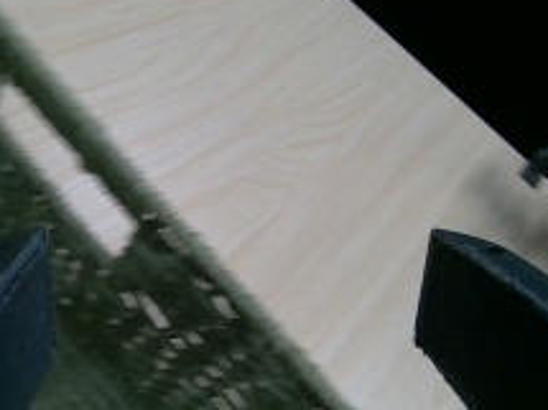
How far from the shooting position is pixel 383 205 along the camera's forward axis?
0.452 m

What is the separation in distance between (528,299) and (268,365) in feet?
0.365

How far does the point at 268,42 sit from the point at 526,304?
1.528ft

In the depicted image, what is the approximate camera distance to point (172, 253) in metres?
0.181

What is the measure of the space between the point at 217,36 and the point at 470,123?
29.3 centimetres

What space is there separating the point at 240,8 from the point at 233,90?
124mm

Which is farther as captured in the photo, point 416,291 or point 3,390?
point 416,291

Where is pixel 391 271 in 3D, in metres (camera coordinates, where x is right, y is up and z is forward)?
(0.081, -0.048, 0.409)

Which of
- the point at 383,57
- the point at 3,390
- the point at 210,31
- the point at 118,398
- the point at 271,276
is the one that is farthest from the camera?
the point at 383,57

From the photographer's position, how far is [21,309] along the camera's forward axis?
77 mm

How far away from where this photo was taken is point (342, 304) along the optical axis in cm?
36.4

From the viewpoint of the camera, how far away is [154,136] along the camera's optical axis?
1.200 ft

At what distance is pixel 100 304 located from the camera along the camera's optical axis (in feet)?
0.749

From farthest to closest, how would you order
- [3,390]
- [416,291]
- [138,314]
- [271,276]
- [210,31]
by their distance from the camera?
1. [210,31]
2. [416,291]
3. [271,276]
4. [138,314]
5. [3,390]

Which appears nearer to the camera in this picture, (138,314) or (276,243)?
(138,314)

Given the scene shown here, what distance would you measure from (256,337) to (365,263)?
236 millimetres

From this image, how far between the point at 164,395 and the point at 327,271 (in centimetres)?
17.0

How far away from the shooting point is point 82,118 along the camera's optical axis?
17.8 cm

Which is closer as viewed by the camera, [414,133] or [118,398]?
[118,398]

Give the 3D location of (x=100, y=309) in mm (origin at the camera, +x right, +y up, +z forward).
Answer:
(-75, -45, 231)

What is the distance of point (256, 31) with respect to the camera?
51.2 centimetres

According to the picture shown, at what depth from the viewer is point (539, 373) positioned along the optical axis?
0.076 m

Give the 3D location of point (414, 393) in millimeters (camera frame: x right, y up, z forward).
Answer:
(85, -116, 352)
